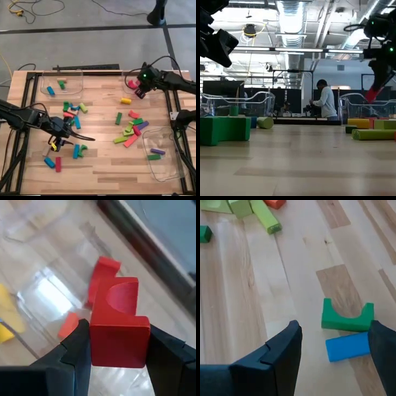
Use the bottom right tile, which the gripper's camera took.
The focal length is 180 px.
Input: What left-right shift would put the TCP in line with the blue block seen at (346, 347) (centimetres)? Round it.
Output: Just about 2 centimetres to the right.
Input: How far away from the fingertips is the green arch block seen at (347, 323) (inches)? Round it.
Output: Roughly 4 inches.
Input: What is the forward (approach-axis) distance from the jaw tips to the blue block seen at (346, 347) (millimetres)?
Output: 75 millimetres forward.
